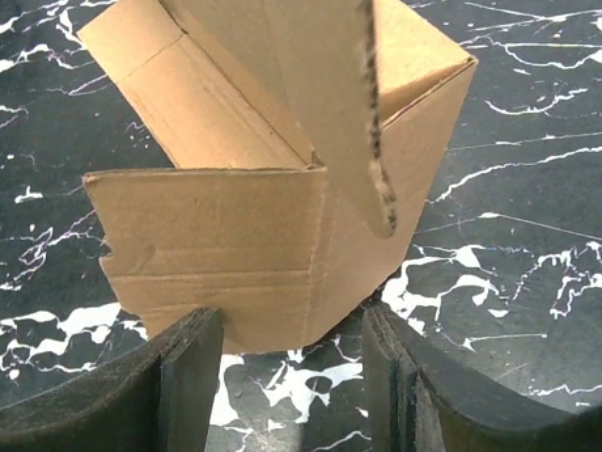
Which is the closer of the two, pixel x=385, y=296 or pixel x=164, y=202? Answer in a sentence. Out of pixel x=385, y=296 and pixel x=164, y=202, closest to the camera is pixel x=164, y=202.
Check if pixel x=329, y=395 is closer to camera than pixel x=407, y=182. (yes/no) no
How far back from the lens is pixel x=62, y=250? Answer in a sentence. The z-distance from the camera to pixel x=62, y=250 is 25 cm.
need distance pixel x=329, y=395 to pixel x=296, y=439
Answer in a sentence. Measured point to point, pixel x=329, y=395 and pixel x=296, y=439 are 2 cm apart.
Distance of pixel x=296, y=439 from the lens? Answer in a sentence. Along the camera's viewing axis, pixel x=296, y=439 is 18 cm out.
